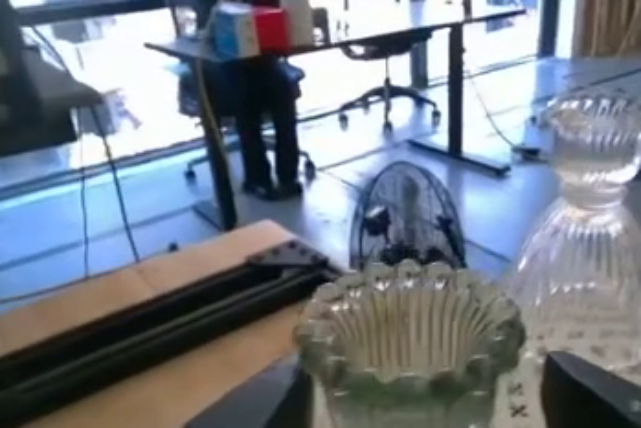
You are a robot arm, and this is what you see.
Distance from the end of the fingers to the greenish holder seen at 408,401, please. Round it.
The Euclidean distance from the gripper fingertips to the greenish holder seen at 408,401 is 1 centimeter.
